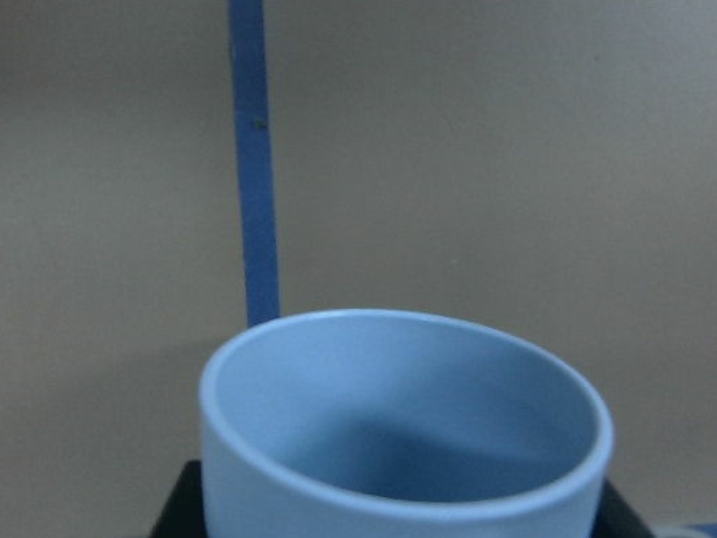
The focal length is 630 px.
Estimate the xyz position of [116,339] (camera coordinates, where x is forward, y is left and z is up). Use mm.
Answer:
(185, 71, -21)

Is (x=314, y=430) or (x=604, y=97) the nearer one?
(x=314, y=430)

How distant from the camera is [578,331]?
20.8 cm

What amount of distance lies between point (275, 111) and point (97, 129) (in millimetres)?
51

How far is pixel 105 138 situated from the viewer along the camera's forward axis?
17.8 cm

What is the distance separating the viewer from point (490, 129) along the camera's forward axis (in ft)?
0.641

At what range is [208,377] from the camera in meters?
0.166

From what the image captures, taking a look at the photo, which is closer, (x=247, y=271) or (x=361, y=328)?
(x=361, y=328)

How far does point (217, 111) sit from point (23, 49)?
55 millimetres

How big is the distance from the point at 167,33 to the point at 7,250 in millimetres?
77

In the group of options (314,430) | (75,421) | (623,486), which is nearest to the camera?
(314,430)

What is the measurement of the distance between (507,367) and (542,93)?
0.087m

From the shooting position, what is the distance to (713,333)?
0.216 metres

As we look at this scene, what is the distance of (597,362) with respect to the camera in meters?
0.211

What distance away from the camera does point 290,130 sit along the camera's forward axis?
0.186 meters

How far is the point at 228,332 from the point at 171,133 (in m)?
0.061

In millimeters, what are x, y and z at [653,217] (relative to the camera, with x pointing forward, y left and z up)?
(208, -95, 17)

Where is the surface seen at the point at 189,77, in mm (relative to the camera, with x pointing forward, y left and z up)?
(179, 49, 55)

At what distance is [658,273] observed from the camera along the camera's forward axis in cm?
21.0

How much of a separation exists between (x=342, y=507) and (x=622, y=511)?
5.5 cm

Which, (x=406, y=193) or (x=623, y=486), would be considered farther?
(x=623, y=486)

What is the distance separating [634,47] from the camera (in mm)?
200

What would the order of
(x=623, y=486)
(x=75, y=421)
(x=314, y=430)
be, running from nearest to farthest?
(x=314, y=430), (x=75, y=421), (x=623, y=486)
